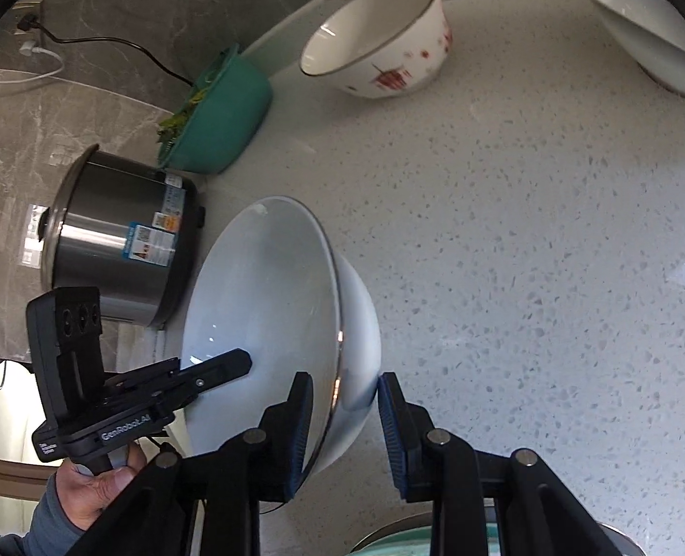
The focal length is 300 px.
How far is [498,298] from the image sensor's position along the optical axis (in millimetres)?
132

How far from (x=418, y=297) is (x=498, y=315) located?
46 mm

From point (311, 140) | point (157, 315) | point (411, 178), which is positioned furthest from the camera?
point (157, 315)

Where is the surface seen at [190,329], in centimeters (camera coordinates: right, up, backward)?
(-11.1, -3.6, -19.4)

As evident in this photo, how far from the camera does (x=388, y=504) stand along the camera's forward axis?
0.138m

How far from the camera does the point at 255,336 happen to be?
0.194 meters

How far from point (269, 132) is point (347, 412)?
32.3 cm

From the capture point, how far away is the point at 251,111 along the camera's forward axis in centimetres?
31.0

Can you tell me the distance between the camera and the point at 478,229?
14.5 centimetres

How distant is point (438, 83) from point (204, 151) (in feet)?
0.895

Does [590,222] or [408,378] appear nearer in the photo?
[590,222]

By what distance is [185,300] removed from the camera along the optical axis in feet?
1.234

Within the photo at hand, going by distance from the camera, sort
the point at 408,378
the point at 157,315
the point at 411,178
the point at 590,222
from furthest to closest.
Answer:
the point at 157,315 → the point at 411,178 → the point at 408,378 → the point at 590,222

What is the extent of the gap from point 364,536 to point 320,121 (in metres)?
0.343

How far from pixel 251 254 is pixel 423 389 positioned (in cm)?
13.0

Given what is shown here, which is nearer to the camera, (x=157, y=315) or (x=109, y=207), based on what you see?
(x=109, y=207)

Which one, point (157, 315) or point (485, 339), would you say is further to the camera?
point (157, 315)

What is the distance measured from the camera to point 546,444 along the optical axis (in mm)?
97

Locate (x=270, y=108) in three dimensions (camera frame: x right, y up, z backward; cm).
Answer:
(-9.3, 22.6, -33.7)

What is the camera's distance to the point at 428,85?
0.183 metres

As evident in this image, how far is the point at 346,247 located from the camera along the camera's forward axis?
0.203m

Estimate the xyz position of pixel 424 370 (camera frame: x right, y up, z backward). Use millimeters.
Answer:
(44, -49, -148)

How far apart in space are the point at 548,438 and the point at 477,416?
4.0cm
